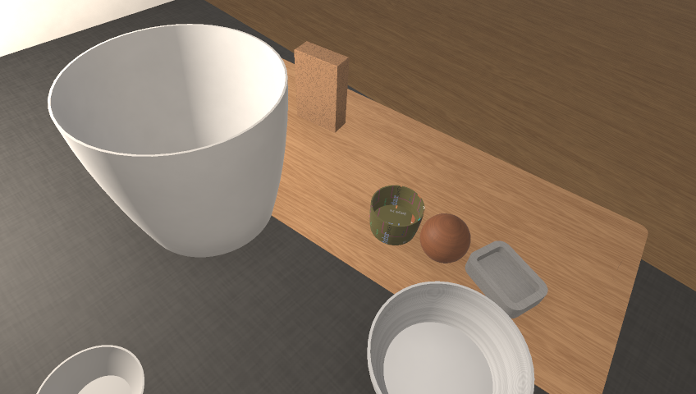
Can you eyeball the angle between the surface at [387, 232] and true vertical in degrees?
3

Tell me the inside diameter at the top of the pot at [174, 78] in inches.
8.1

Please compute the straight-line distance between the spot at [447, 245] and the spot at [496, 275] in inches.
2.9

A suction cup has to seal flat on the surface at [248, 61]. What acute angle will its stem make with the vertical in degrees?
86

